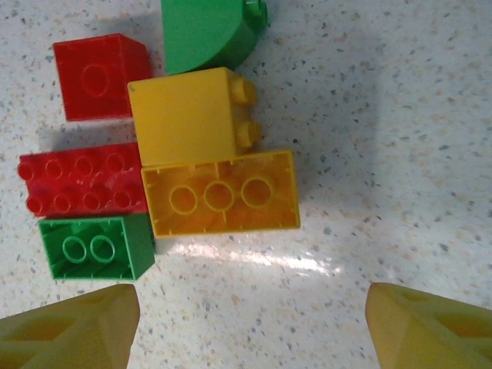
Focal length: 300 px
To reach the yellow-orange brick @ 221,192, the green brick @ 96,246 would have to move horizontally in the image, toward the right.
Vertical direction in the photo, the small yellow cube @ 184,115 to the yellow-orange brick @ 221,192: down.
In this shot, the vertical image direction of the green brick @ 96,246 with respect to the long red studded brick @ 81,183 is down.
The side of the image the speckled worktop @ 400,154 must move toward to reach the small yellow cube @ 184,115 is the left.
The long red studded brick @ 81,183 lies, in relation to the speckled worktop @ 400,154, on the left side of it in the image.
